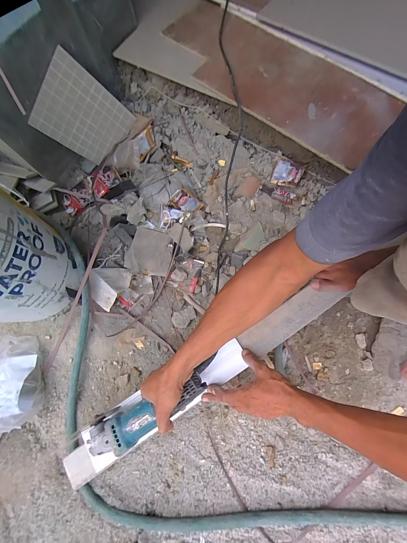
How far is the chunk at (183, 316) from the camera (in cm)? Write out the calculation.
Opposite edges: (172, 323), (195, 313)
Real span ≈ 7.2 cm
Span in pixels = √((195 - 172)² + (323 - 313)²) = 25 px
Focal length ≈ 220 px
Depth = focal length × real span / span in pixels = 220 × 7.2 / 25 = 63.4 cm
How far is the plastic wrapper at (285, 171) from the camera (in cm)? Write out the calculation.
Opposite edges: (273, 168), (301, 177)
Real span ≈ 8.6 cm
Span in pixels = √((301 - 273)² + (177 - 168)²) = 29 px
Depth = focal length × real span / span in pixels = 220 × 8.6 / 29 = 65.2 cm
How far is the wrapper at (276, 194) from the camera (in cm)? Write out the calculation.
Opposite edges: (261, 185), (295, 201)
Real span ≈ 10.9 cm
Span in pixels = √((295 - 261)² + (201 - 185)²) = 38 px
Depth = focal length × real span / span in pixels = 220 × 10.9 / 38 = 63.1 cm
